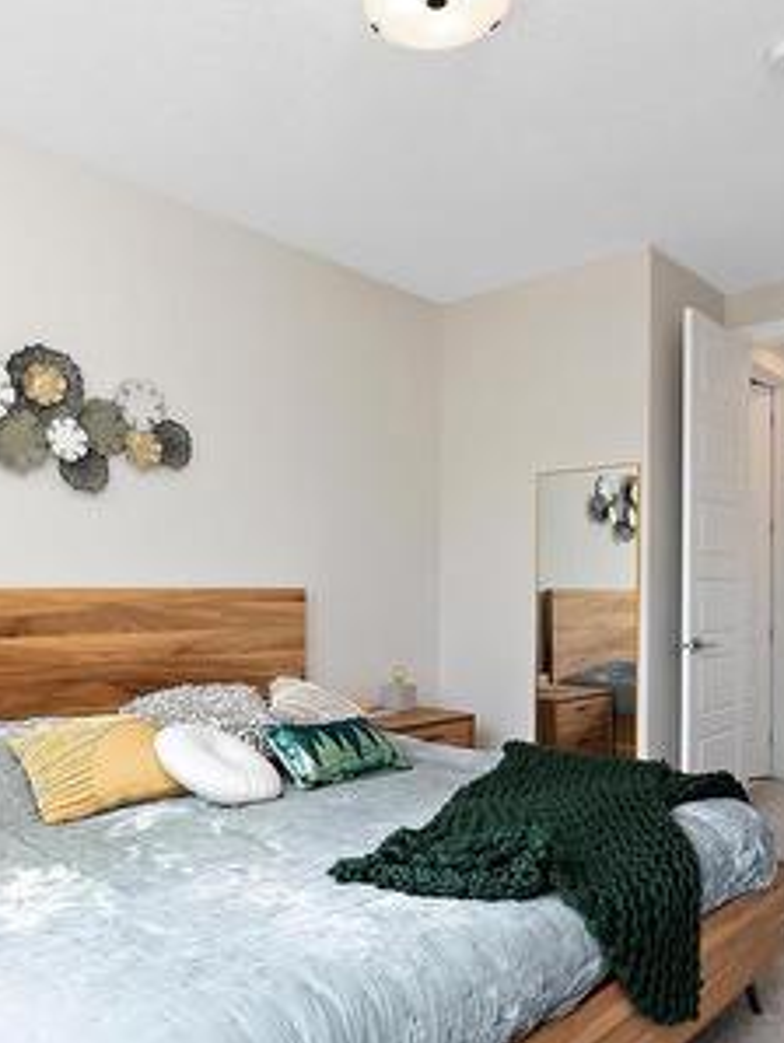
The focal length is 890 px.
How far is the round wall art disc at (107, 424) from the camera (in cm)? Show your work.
Opposite edges: (104, 398), (104, 456)
Physical span ≈ 19.7 cm
Span in the image = 456 - 398 = 58 px
Distance from the camera = focal length · physical span / span in the image = 890 · 19.7 / 58 = 302.3 cm
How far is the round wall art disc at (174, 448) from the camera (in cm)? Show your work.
Opposite edges: (172, 418), (172, 470)
Physical span ≈ 19.1 cm
Span in the image = 470 - 418 = 52 px
Distance from the camera = focal length · physical span / span in the image = 890 · 19.1 / 52 = 326.9 cm
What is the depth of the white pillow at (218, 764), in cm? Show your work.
Opposite edges: (154, 737), (281, 795)
Physical span ≈ 36.8 cm
Span in the image = √((281 - 154)² + (795 - 737)²) = 140 px
Distance from the camera = focal length · physical span / span in the image = 890 · 36.8 / 140 = 233.9 cm
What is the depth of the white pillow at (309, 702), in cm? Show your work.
Opposite edges: (268, 711), (363, 711)
Physical span ≈ 32.5 cm
Span in the image = 363 - 268 = 95 px
Distance from the camera = focal length · physical span / span in the image = 890 · 32.5 / 95 = 304.5 cm
